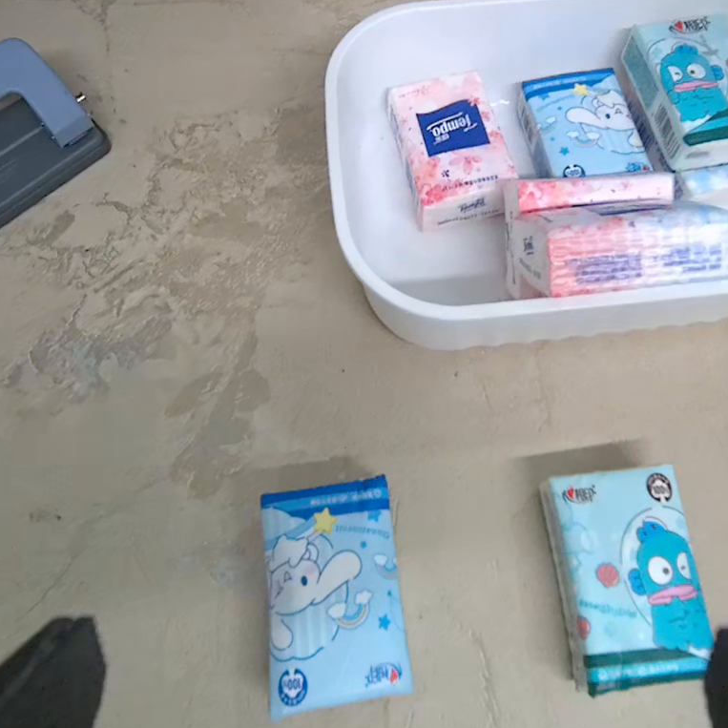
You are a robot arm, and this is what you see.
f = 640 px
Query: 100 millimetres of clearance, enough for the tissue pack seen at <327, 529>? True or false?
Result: true
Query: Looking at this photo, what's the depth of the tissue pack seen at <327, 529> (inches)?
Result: 9.7 inches
